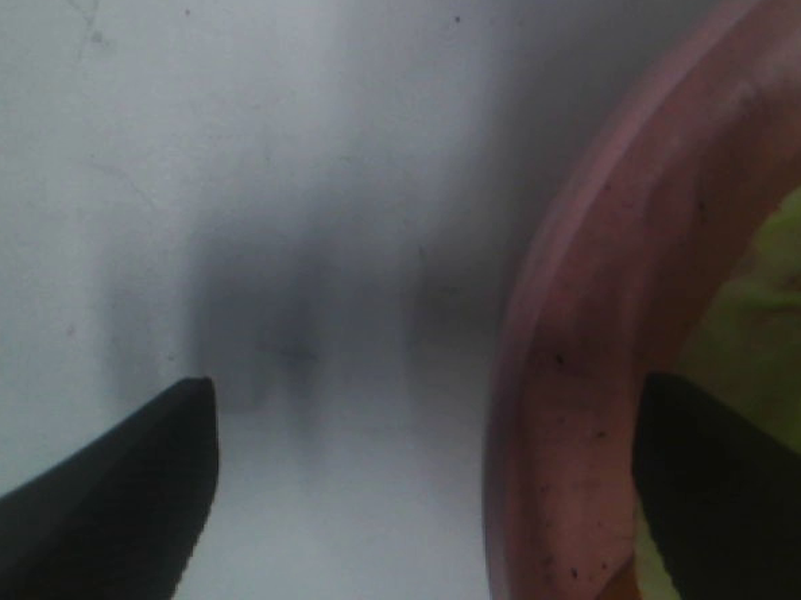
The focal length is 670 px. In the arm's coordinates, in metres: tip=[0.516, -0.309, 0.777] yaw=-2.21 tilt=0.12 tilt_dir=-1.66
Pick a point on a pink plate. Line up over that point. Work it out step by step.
Pink plate: pixel (589, 304)
Where the gripper would land: (414, 367)
Offset right in the picture: about 0.032 m
Offset up in the picture: about 0.019 m
Picture right, in the arm's axes = (cos(yaw), sin(yaw)) = (cos(-2.21), sin(-2.21)) = (-0.597, -0.803)
Picture up, in the arm's axes = (-sin(yaw), cos(yaw)) = (0.803, -0.597)
Move = offset right * picture right + offset up * picture up = 0.032 * (-0.597, -0.803) + 0.019 * (0.803, -0.597) = (-0.004, -0.037) m
Target = tip + move = (0.516, -0.309) + (-0.004, -0.037) = (0.512, -0.346) m
Distance to move = sqrt((-0.004)^2 + (-0.037)^2) = 0.037 m
Lined up before moving (within 0.02 m)? 0.037 >= 0.02, so no
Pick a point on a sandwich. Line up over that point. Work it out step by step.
Sandwich: pixel (792, 304)
Where the gripper would land: (414, 367)
Offset right in the picture: about 0.065 m
Offset up in the picture: about 0.022 m
Picture right, in the arm's axes = (cos(yaw), sin(yaw)) = (cos(-2.21), sin(-2.21)) = (-0.597, -0.803)
Picture up, in the arm's axes = (-sin(yaw), cos(yaw)) = (0.803, -0.597)
Move = offset right * picture right + offset up * picture up = 0.065 * (-0.597, -0.803) + 0.022 * (0.803, -0.597) = (-0.021, -0.065) m
Target = tip + move = (0.516, -0.309) + (-0.021, -0.065) = (0.495, -0.374) m
Distance to move = sqrt((-0.021)^2 + (-0.065)^2) = 0.068 m
Lined up before moving (within 0.02 m)? 0.068 >= 0.02, so no
